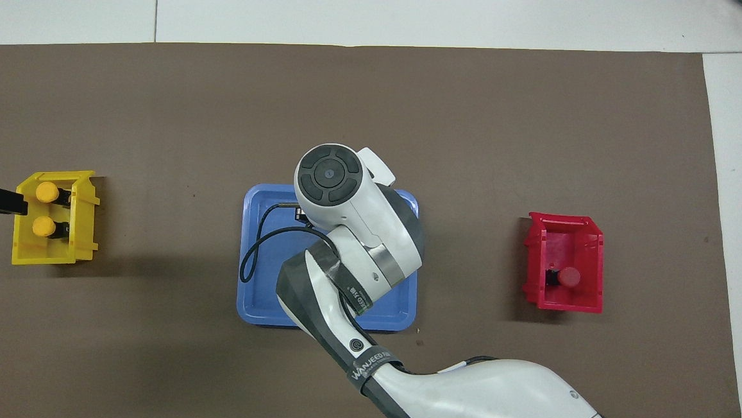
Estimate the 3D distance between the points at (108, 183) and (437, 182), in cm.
65.2
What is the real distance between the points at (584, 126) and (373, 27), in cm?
47.3
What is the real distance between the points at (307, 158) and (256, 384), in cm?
52.7
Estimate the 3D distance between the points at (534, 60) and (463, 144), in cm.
22.7
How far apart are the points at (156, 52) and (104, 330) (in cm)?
56.0
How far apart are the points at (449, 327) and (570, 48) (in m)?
0.621
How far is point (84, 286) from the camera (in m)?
0.843
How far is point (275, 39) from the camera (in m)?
0.902
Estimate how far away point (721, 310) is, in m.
0.841
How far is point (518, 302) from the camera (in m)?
0.841
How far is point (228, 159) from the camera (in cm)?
87.9
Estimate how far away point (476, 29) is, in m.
0.909
